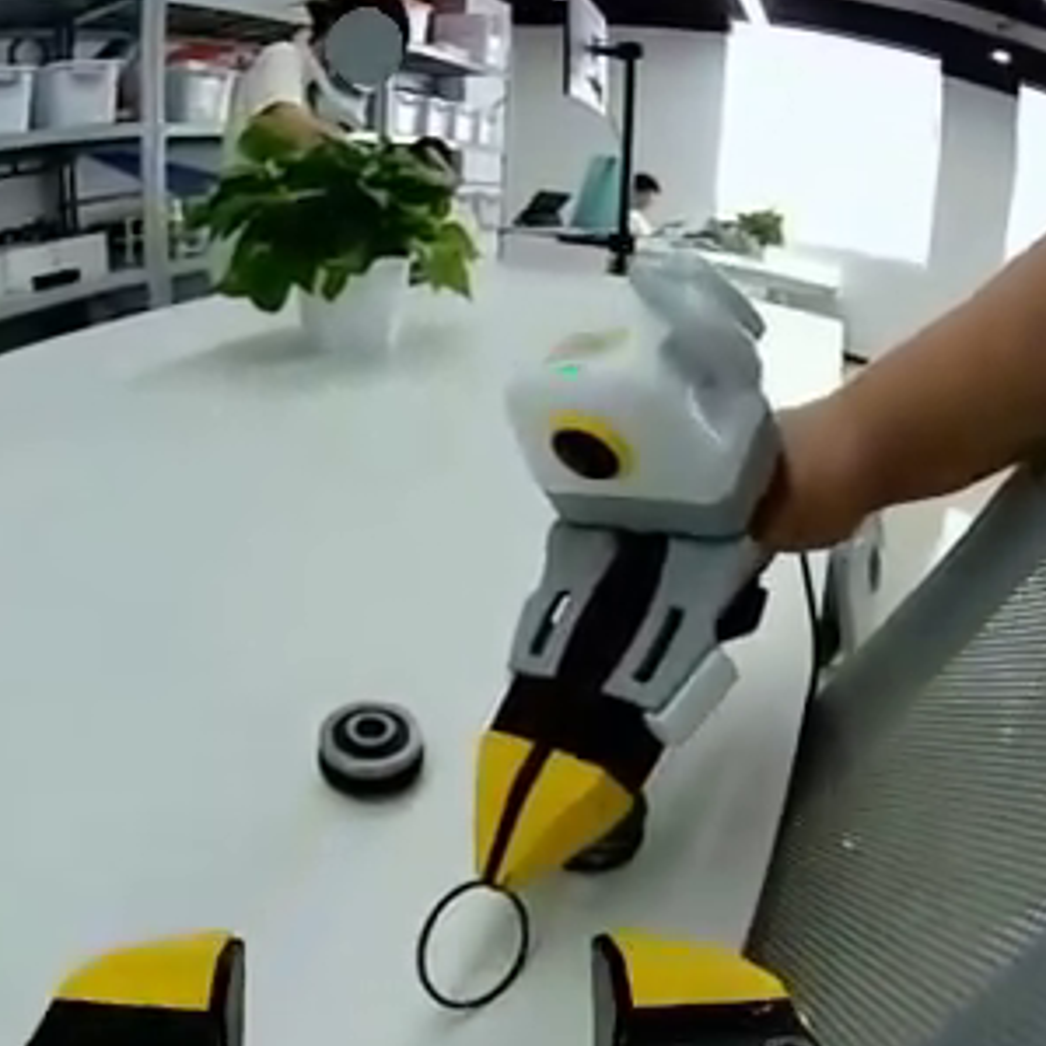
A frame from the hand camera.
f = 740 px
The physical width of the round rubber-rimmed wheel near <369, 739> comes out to 0.040 m.
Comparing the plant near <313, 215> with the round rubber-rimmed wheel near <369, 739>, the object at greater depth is the plant.
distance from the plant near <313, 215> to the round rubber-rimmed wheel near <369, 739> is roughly 0.725 m
